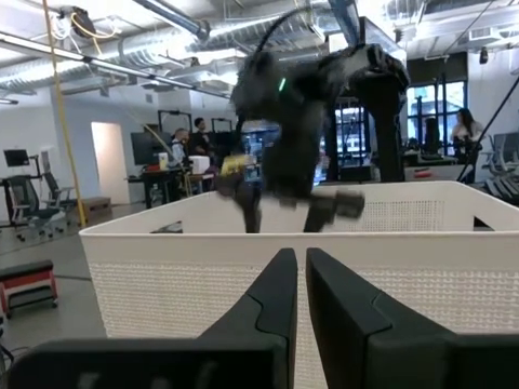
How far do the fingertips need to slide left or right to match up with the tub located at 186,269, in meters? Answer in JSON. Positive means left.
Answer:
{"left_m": 0.073}
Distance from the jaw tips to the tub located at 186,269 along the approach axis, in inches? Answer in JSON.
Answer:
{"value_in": 5.7}
